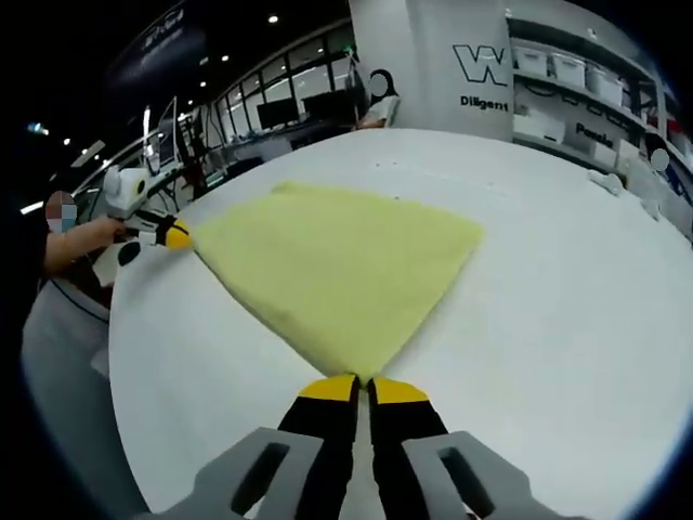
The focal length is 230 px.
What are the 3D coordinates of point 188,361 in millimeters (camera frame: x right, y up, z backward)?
(-146, -77, -146)

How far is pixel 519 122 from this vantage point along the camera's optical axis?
1.147m

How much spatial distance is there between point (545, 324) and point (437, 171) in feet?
1.110

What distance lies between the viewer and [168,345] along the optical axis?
6.29 inches

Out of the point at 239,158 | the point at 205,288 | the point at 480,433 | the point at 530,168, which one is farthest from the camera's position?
the point at 239,158

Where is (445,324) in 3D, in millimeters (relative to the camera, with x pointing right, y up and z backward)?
(60, -36, -149)

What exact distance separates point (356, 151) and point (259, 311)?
21.82 inches

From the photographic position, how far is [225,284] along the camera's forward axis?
21.2 cm

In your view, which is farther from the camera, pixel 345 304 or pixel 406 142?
pixel 406 142

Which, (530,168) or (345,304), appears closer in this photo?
(345,304)

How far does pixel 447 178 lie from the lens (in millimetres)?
351

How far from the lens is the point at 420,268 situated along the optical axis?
0.181m

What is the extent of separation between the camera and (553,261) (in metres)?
0.173

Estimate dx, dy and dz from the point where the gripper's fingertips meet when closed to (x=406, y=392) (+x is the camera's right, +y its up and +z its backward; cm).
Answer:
(0.9, 0.4, 4.1)

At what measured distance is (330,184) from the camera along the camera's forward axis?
0.386 meters

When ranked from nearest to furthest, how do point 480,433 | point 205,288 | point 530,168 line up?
point 480,433 < point 205,288 < point 530,168

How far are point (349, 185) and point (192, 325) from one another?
31.1 cm

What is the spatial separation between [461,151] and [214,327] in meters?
0.648

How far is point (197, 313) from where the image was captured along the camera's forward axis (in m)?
0.188

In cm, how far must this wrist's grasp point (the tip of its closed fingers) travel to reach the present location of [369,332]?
2.4

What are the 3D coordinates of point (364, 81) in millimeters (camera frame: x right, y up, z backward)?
(58, 2025, -1812)

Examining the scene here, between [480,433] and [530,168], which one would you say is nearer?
[480,433]

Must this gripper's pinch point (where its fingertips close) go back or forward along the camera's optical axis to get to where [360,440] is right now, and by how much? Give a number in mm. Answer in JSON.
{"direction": "back", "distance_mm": 28}

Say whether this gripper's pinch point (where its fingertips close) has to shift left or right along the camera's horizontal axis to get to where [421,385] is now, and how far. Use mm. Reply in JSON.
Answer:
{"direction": "right", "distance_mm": 26}

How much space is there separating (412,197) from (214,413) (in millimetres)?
326

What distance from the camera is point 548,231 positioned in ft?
0.693

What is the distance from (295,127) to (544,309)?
101.63 inches
